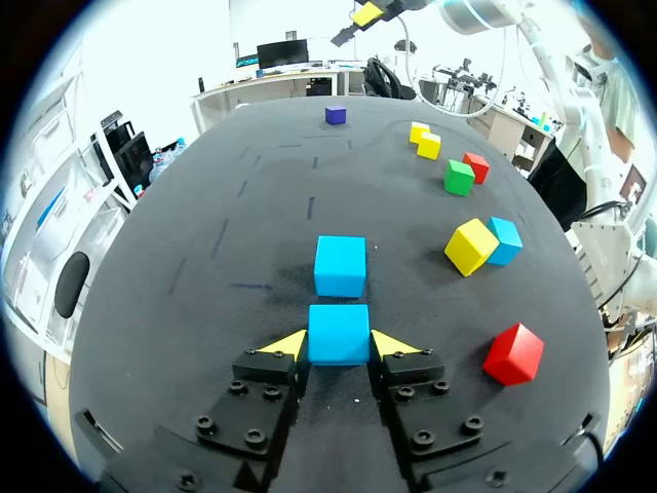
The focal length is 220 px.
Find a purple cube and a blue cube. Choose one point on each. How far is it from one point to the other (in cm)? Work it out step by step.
Purple cube: at (334, 114), depth ≈ 33.9 cm
Blue cube: at (338, 334), depth ≈ 9.9 cm
Difference in the image plane ≈ 29.0 cm
Depth difference = 33.9 − 9.9 = 24.0 cm
Distance = √(difference in the image plane² + depth difference²) = √(29.0² + 24.0²) = 37.6 cm
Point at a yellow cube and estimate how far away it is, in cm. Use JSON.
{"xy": [470, 248], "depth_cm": 14.1}
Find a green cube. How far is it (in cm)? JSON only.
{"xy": [458, 178], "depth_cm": 20.9}
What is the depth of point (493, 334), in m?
0.124
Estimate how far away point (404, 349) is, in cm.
8.2
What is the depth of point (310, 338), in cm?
9.9
